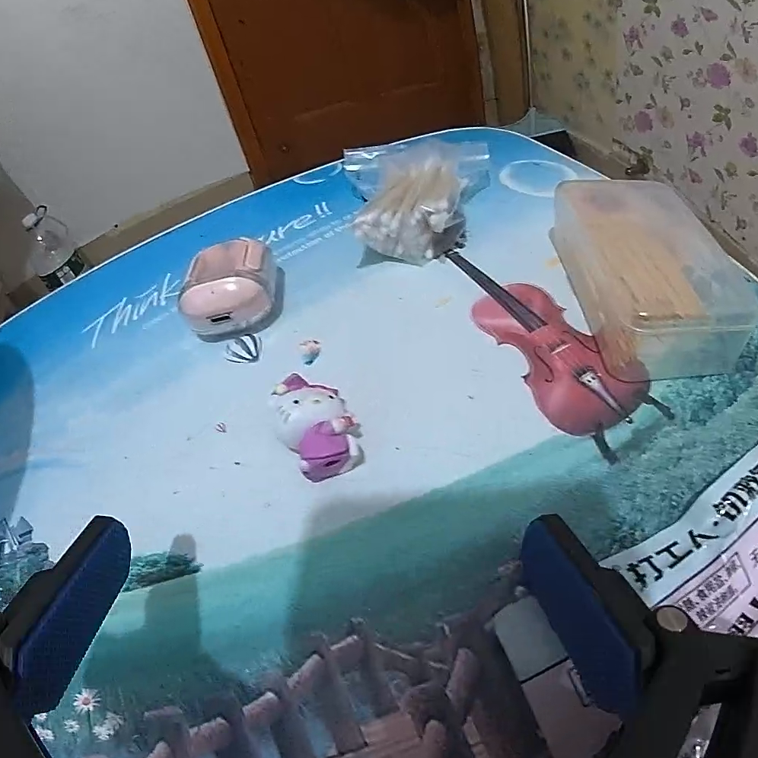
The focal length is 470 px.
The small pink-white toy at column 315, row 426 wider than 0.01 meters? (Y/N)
Y.
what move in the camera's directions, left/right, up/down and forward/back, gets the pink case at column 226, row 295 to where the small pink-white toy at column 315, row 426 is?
Right: 0.037 meters, down: 0.048 meters and back: 0.046 meters.
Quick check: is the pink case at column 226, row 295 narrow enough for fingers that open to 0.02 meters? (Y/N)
N.
